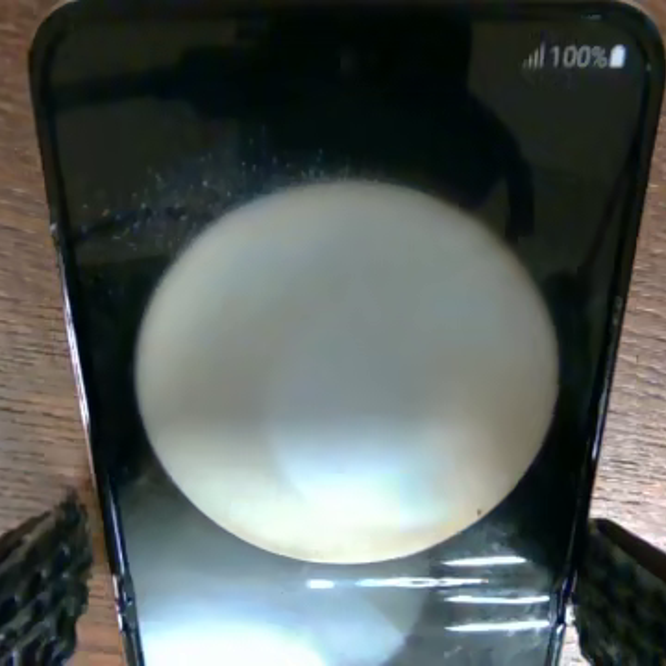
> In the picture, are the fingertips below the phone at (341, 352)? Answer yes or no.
Yes
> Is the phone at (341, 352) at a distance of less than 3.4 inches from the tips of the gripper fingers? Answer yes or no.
Yes
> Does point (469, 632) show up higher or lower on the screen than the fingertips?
Lower
